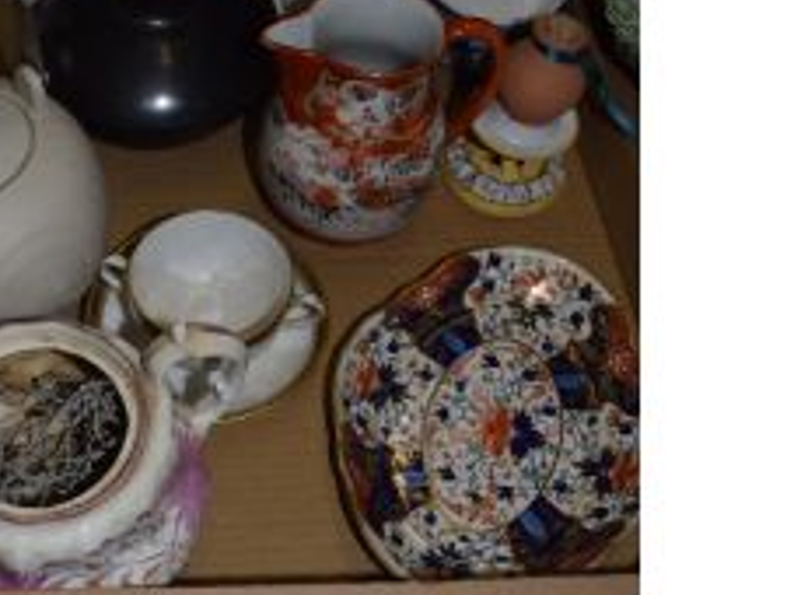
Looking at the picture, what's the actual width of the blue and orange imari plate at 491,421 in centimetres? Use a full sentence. The blue and orange imari plate at 491,421 is approximately 18.9 cm in width.
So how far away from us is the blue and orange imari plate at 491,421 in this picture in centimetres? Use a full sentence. The blue and orange imari plate at 491,421 has a depth from the camera of 92.1 cm.
